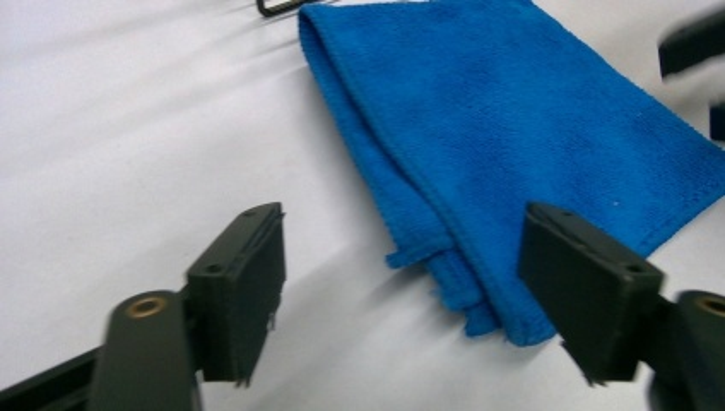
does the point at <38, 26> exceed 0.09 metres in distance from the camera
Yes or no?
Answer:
yes
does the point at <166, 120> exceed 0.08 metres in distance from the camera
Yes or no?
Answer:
yes
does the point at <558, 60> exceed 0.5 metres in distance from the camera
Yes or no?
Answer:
no
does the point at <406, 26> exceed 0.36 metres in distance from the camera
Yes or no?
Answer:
no
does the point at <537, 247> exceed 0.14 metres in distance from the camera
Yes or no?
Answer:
no
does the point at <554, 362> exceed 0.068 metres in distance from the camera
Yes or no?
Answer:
yes
